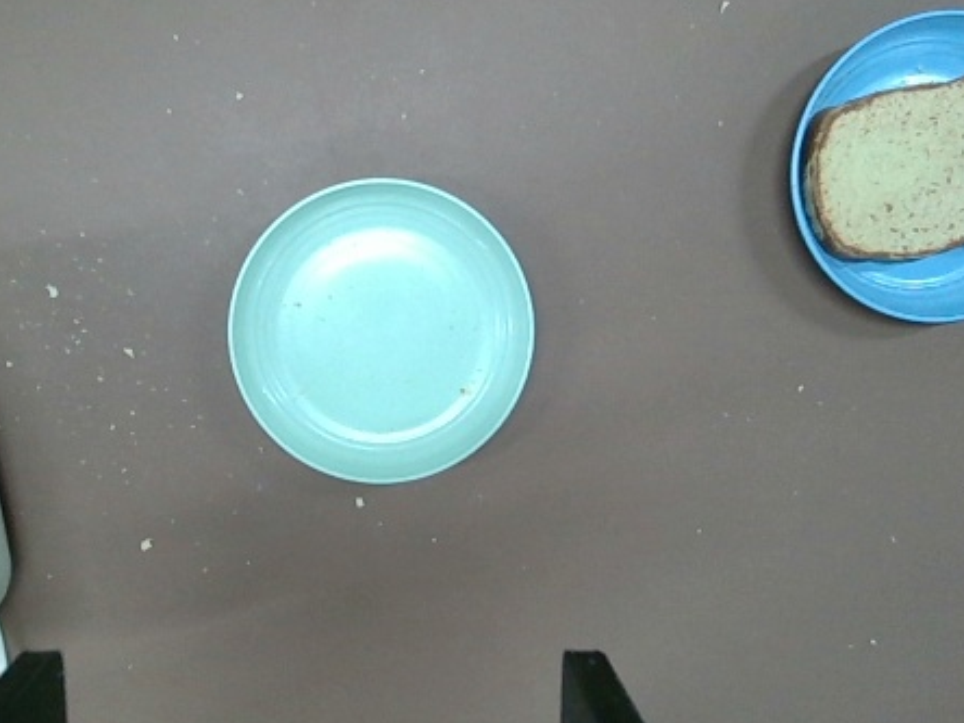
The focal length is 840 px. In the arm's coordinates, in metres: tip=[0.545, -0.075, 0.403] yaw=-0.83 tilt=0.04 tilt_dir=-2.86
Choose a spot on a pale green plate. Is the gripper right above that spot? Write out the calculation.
Pale green plate: pixel (383, 331)
Spot straight below the gripper: (364, 371)
Error right in the picture: about 0.013 m
Error up in the picture: about 0.026 m
Picture right, in the arm's axes = (cos(yaw), sin(yaw)) = (cos(-0.83), sin(-0.83)) = (0.675, -0.738)
Picture up, in the arm's axes = (-sin(yaw), cos(yaw)) = (0.738, 0.675)
Move = error right * picture right + error up * picture up = 0.013 * (0.675, -0.738) + 0.026 * (0.738, 0.675) = (0.028, 0.008) m
New position = tip + move = (0.545, -0.075) + (0.028, 0.008) = (0.573, -0.067) m
Length of the move = sqrt(0.028^2 + 0.008^2) = 0.029 m
Lined up (within 0.02 m)? 0.029 >= 0.02, so no
